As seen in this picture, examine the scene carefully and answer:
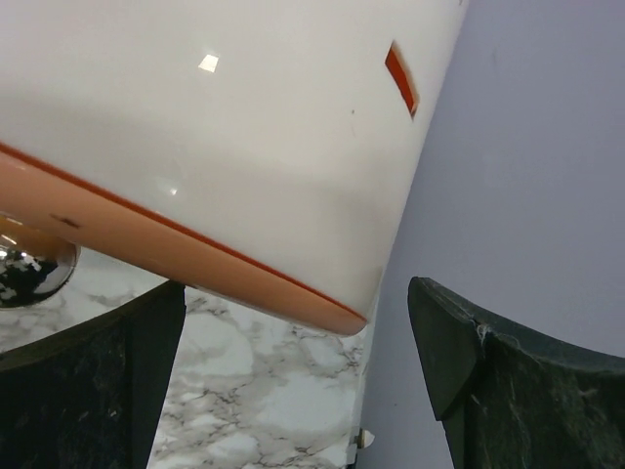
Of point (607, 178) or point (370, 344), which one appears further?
point (370, 344)

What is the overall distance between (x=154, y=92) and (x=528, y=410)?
3.91 inches

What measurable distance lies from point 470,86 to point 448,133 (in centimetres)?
5.1

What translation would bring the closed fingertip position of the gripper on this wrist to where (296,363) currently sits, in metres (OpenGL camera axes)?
(-0.010, -0.100, -0.206)

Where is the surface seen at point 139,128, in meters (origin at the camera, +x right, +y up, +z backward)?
(-0.039, 0.024, -0.084)

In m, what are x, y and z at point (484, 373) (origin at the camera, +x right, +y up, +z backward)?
(0.038, -0.031, -0.086)

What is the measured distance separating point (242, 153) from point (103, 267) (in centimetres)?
22.7

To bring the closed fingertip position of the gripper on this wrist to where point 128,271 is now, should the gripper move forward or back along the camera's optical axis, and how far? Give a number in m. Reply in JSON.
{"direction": "forward", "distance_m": 0.133}

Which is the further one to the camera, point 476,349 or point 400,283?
point 400,283

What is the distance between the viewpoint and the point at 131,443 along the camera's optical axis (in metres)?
0.101

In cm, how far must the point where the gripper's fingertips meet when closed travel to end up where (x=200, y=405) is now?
21.9

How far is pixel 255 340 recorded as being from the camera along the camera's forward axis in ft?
1.098

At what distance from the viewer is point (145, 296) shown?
0.389 ft

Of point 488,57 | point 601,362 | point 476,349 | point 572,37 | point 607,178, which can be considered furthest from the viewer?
point 488,57

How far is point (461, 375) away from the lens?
9.8 centimetres

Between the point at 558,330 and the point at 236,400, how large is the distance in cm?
26.6

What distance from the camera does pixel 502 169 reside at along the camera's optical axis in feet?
1.173

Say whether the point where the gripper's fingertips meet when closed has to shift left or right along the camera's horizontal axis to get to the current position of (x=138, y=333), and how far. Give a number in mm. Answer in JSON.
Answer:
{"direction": "left", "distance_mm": 42}

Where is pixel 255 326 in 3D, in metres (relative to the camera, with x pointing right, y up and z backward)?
(-0.051, -0.079, -0.334)

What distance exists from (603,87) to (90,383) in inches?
14.77

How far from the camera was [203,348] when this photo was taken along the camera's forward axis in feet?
1.024

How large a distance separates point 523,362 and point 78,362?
8.8 centimetres

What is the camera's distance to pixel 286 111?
3.99 inches

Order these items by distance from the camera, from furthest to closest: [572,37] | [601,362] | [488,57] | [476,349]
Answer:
[488,57]
[572,37]
[476,349]
[601,362]

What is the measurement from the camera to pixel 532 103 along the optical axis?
0.341 m

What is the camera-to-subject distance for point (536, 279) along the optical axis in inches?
12.43

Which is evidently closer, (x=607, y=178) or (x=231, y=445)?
(x=607, y=178)
